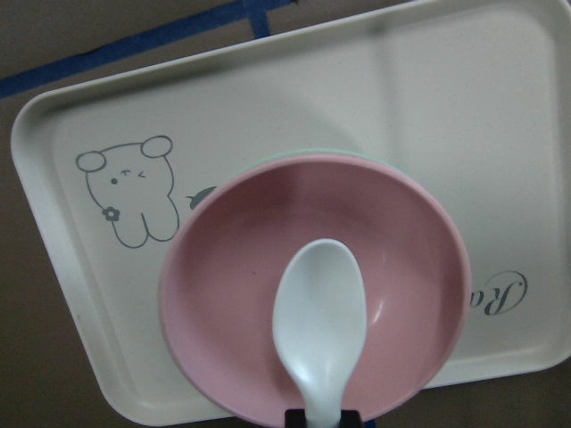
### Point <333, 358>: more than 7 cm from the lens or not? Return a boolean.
True

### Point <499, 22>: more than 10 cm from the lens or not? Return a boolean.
True

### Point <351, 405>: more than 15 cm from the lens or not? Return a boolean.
True

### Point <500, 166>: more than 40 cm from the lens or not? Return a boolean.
False

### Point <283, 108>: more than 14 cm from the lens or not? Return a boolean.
True

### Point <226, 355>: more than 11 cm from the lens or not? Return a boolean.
True

